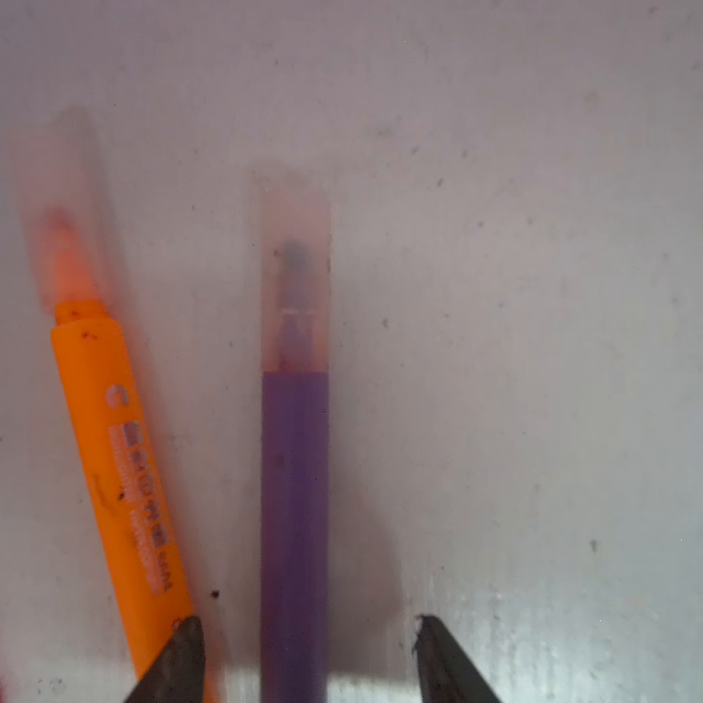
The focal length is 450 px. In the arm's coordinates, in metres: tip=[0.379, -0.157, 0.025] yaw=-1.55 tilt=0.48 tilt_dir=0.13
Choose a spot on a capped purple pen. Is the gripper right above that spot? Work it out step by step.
Capped purple pen: pixel (293, 497)
Where the gripper would land: (307, 631)
Error right in the image ≈ -0.003 m
Error up in the image ≈ 0.029 m
Image right, in the arm's axes = (cos(yaw), sin(yaw)) = (cos(-1.55), sin(-1.55)) = (0.021, -1.000)
Image up, in the arm's axes = (-sin(yaw), cos(yaw)) = (1.000, 0.021)
Move = error right × image right + error up × image up = -0.003 × (0.021, -1.000) + 0.029 × (1.000, 0.021) = (0.029, 0.004) m
Target = tip + move = (0.379, -0.157) + (0.029, 0.004) = (0.408, -0.153) m
Distance to move = √(0.029² + 0.004²) = 0.029 m
Lined up (within 0.02 m)? 0.029 ≥ 0.02, so no
